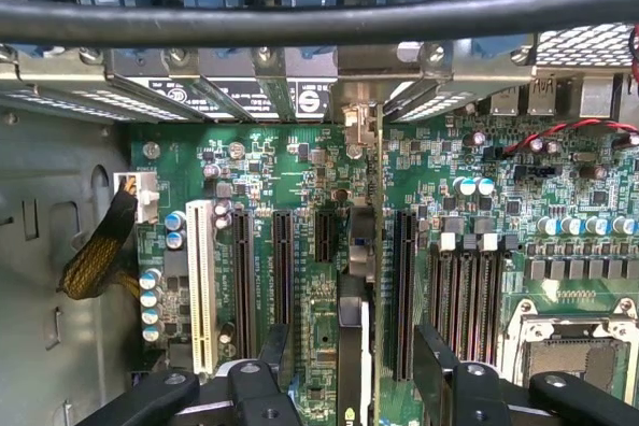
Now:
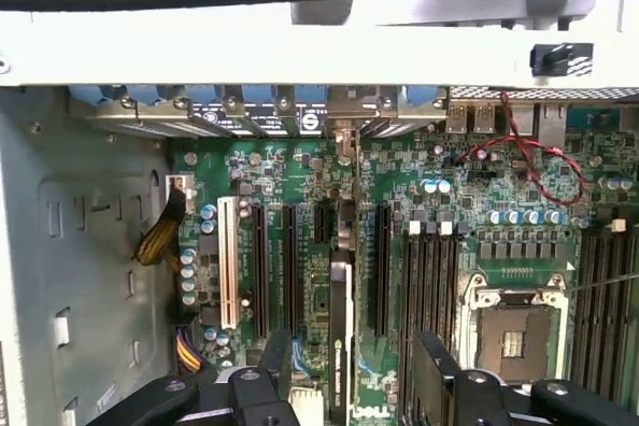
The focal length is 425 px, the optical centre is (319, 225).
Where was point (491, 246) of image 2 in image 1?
[544, 264]
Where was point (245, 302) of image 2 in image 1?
[225, 338]
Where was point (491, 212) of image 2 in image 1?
[544, 220]
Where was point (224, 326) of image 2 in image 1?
[197, 370]
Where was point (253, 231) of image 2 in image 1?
[234, 246]
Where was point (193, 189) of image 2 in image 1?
[153, 191]
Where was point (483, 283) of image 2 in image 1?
[532, 310]
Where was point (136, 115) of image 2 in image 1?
[16, 74]
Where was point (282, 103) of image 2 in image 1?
[262, 54]
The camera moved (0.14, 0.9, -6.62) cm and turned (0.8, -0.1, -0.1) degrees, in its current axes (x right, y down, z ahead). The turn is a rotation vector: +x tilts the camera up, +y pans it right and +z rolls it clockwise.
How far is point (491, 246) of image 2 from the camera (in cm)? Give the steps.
Same point in image 1: (544, 264)
Lens distortion: small
Corrected for the turn = (544, 264) rotated by (-0.8, 0.1, 0.1) degrees = (545, 270)
Disparity in x = 545 − 491 = 54 px
Pixels from centre = 545 − 319 = 226 px
Depth = (focal length × move right − pixels from centre × move ahead) / disparity = (425 × 0.14 − 226 × (-6.62)) / 54 = (59.5 − (-1496.12)) / 54 = 1555.62 / 54 = 28.8 cm
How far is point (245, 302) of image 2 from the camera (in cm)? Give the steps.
Same point in image 1: (225, 338)
Lens distortion: small
Corrected for the turn = (225, 338) rotated by (-0.8, 0.1, 0.1) degrees = (225, 344)
Disparity in y = 344 − 302 = 42 px
Pixels from centre = 344 − 225 = 119 px
Depth = (focal length × move down − pixels from centre × move ahead) / disparity = (425 × 0.9 − 119 × (-6.62)) / 42 = (382.5 − (-787.78)) / 42 = 1170.28 / 42 = 27.9 cm
